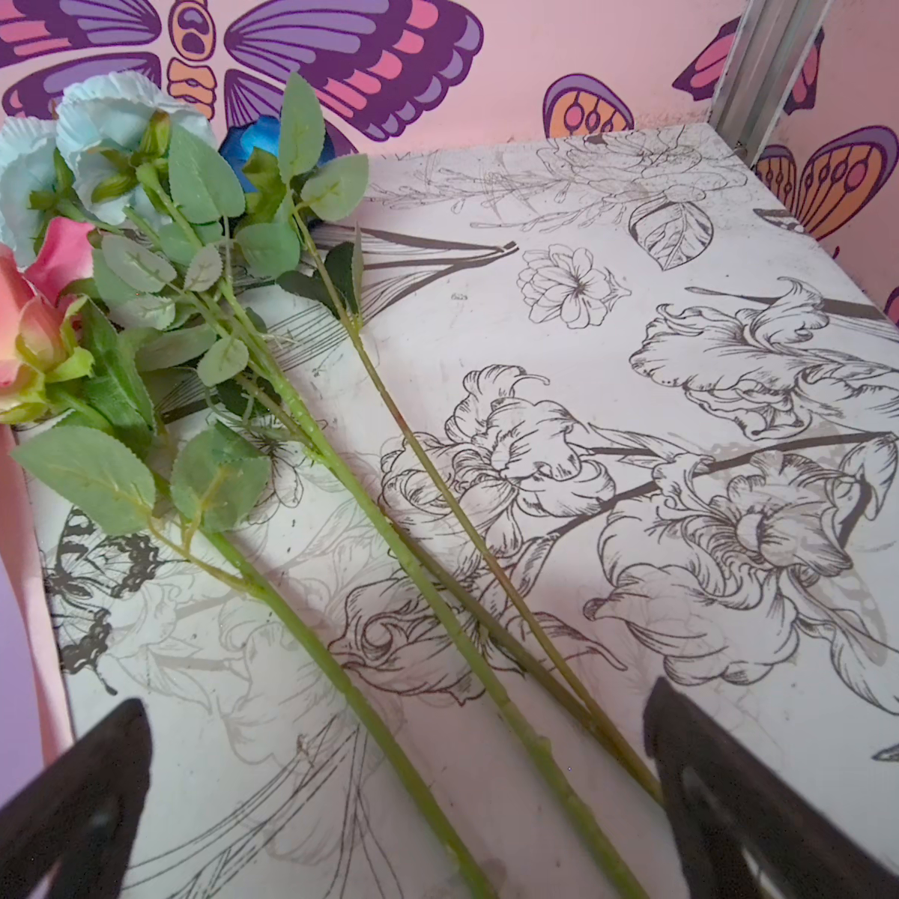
How far are the pincers' tips from the bouquet located at (89, 310)?
A: 363 mm
B: 207 mm
B: 207 mm

